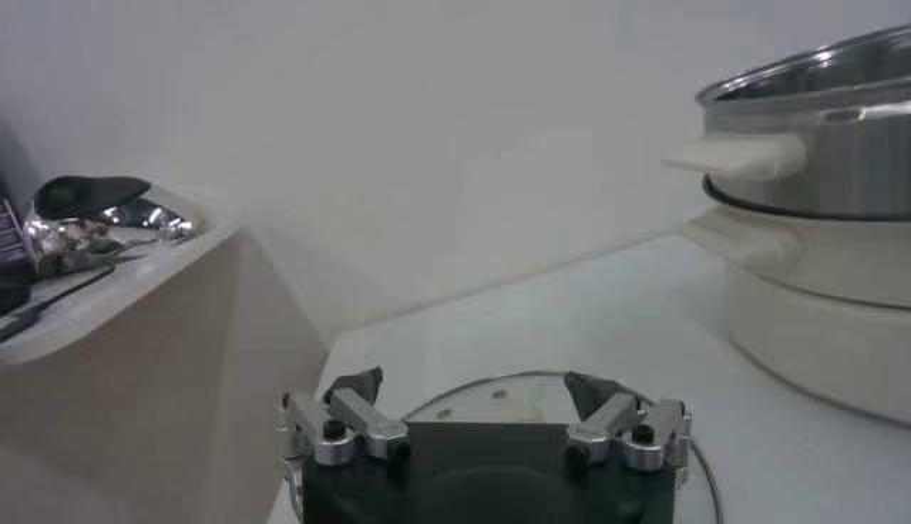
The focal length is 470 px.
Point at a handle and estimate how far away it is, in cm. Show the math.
Pixel: (748, 157)
Edge pixels: (668, 157), (804, 157)
Size in the image = 804 - 668 = 136 px
Physical size ~ 8.1 cm
Distance from the camera = focal length * physical size / size in the image = 470 * 8.1 / 136 = 28.0 cm
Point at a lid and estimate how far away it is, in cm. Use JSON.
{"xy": [856, 71], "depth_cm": 40.9}
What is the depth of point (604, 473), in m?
0.140
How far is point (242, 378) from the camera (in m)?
0.706
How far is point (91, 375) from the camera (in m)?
0.686
